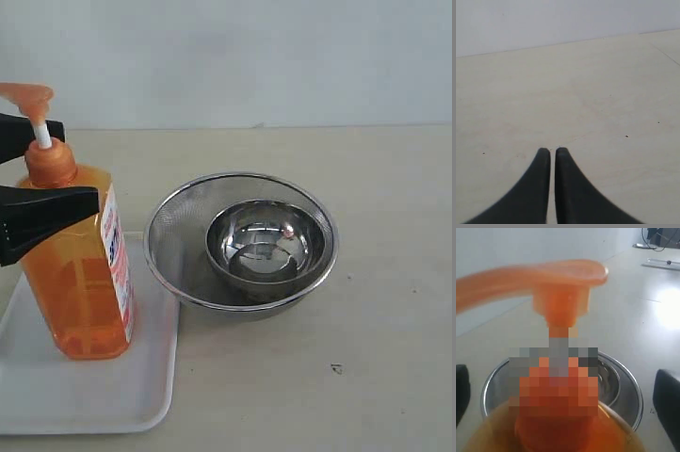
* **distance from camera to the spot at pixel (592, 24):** 657 mm
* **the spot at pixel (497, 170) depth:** 318 mm
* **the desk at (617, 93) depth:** 454 mm
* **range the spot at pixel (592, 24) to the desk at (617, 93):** 297 mm
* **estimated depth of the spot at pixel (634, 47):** 622 mm
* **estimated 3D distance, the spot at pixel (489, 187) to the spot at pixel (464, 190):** 31 mm
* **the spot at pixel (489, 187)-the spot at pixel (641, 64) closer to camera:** the spot at pixel (489, 187)
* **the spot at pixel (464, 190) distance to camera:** 295 mm
